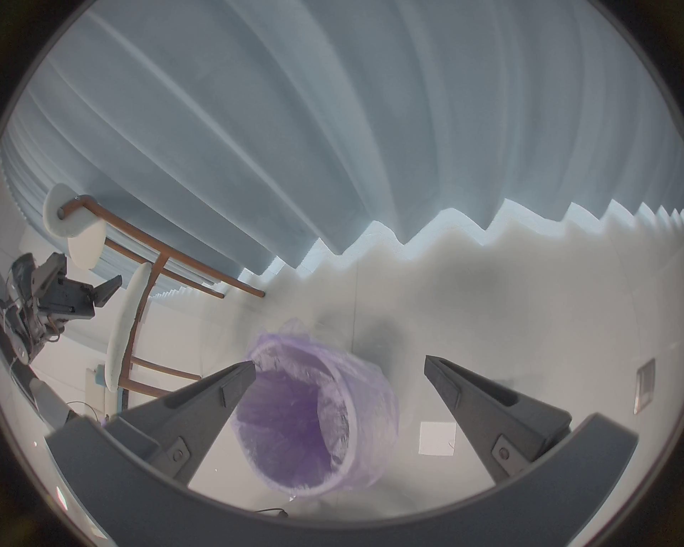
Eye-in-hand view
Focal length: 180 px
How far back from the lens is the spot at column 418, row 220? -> 41.9 cm
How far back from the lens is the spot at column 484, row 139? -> 21.6 cm
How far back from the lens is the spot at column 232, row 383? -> 6.6 cm
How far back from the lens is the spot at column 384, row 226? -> 56.4 cm
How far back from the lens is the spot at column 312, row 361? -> 23.2 cm
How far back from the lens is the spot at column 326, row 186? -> 39.1 cm
